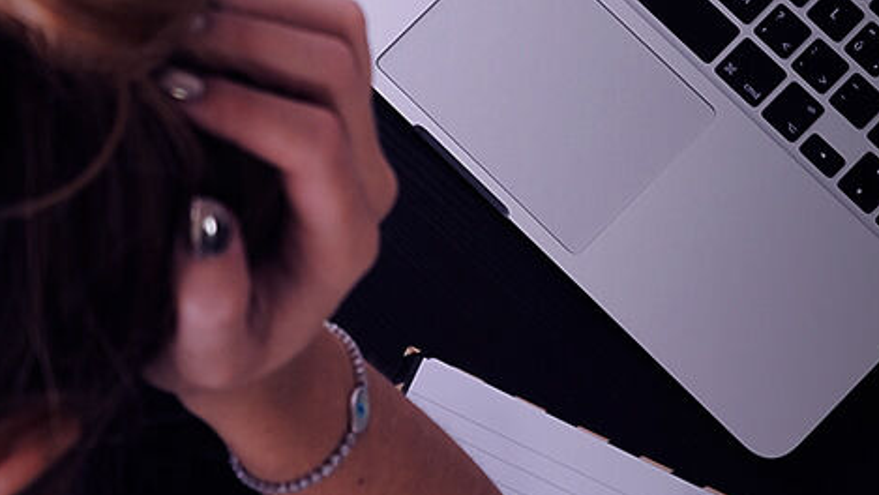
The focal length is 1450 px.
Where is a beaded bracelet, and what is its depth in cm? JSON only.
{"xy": [342, 445], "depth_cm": 47.9}
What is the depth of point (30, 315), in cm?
32.0
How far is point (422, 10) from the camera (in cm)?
56.5
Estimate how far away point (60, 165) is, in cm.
31.0
